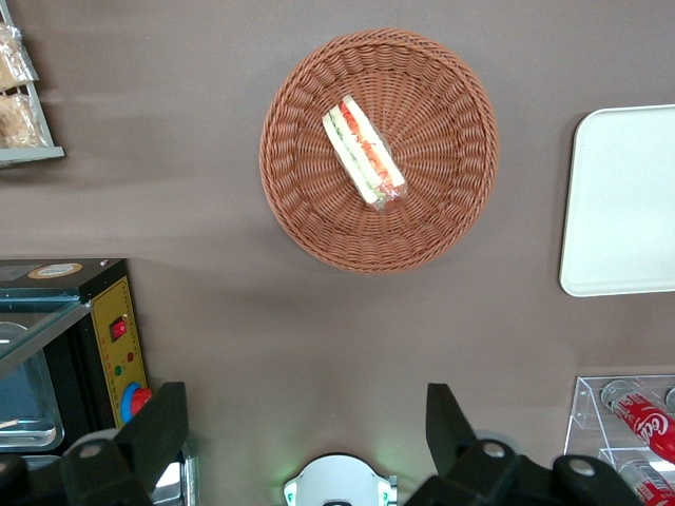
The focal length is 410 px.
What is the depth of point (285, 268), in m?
0.601
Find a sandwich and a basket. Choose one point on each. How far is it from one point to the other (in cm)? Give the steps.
Sandwich: at (365, 153), depth ≈ 46.1 cm
Basket: at (305, 232), depth ≈ 54.1 cm
Offset across the image ≈ 11.2 cm
Depth offset = 54.1 - 46.1 = 8.0 cm
Straight-line distance = √(offset across the image² + depth offset²) = √(11.2² + 8.0²) = 13.8 cm
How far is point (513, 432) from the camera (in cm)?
69.2
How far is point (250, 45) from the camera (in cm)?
51.3
